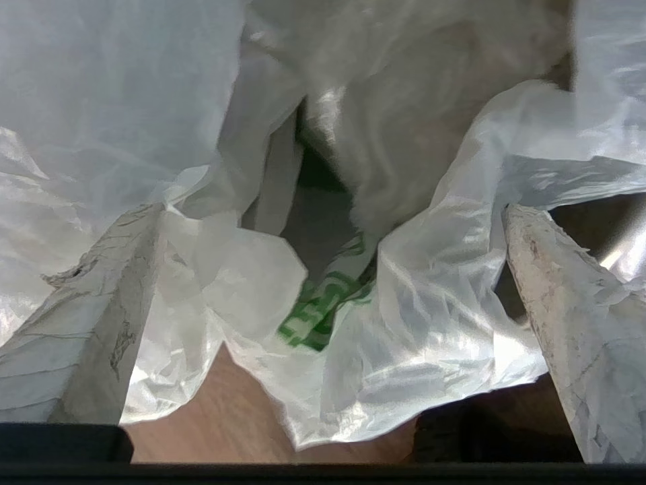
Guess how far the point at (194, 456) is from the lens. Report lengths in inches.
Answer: 33.2
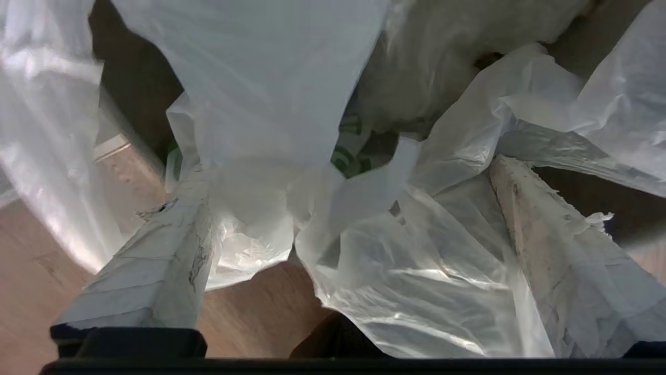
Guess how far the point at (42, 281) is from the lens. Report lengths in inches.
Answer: 34.5
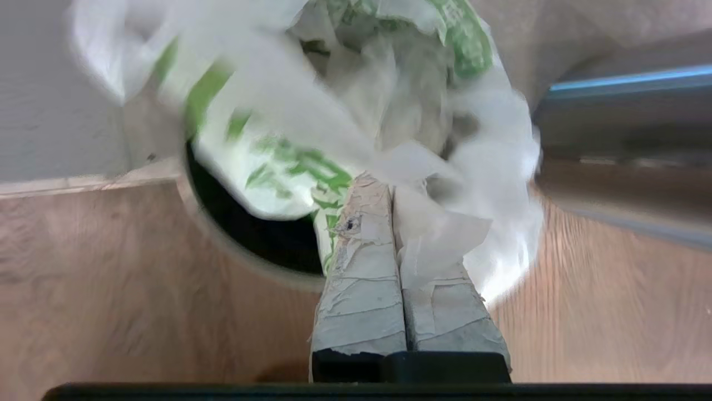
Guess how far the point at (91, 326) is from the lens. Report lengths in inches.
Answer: 23.2
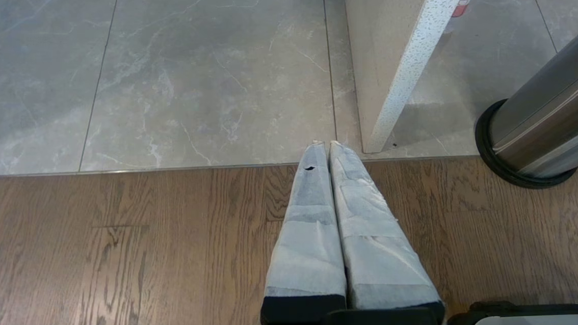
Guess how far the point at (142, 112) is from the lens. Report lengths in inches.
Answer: 34.5
